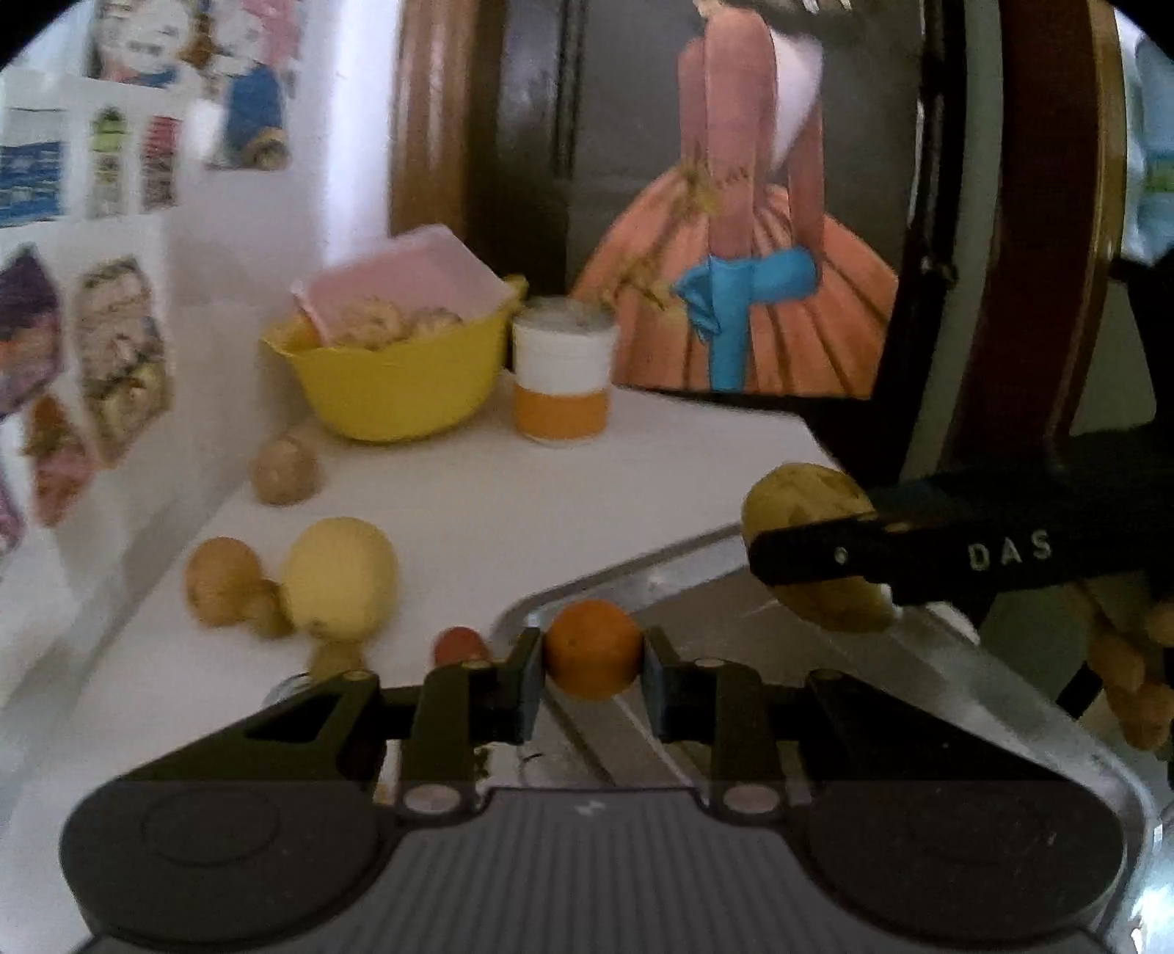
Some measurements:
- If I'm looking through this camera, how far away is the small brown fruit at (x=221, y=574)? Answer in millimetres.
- 221 millimetres, roughly.
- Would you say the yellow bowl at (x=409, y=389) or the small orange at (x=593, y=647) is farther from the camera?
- Looks like the yellow bowl.
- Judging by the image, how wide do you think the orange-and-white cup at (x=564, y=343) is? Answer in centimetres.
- Best guess: 7.4 centimetres.
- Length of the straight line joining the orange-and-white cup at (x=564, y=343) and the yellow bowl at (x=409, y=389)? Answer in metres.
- Close to 0.116 metres.
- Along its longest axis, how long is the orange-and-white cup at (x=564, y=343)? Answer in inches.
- 4.5 inches.
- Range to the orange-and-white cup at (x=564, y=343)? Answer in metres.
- 0.383 metres.
